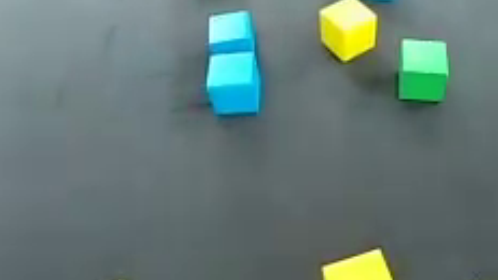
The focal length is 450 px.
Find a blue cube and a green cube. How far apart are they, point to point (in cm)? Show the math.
Blue cube: pixel (233, 74), depth ≈ 29.0 cm
Green cube: pixel (425, 67), depth ≈ 28.2 cm
Gap across the image ≈ 12.3 cm
Depth gap = 29.0 - 28.2 = 0.8 cm
Straight-line distance = sqrt(gap across the image^2 + depth gap^2) = sqrt(12.3^2 + 0.8^2) = 12.3 cm
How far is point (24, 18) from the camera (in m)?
0.411
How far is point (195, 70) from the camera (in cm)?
33.8
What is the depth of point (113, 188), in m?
0.282
